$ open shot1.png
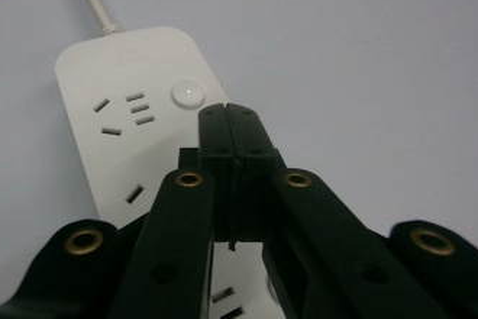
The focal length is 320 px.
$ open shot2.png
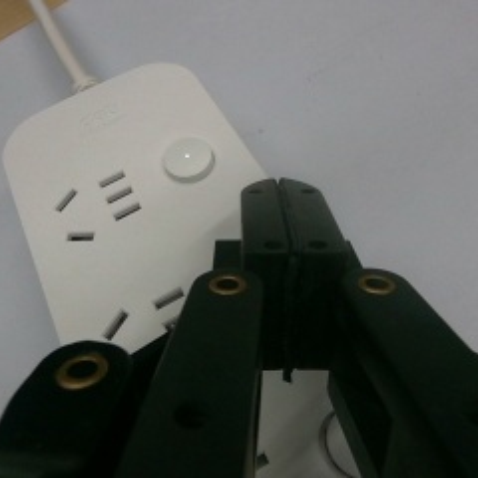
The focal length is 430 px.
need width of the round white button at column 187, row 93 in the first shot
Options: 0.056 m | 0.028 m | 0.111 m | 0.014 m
0.014 m
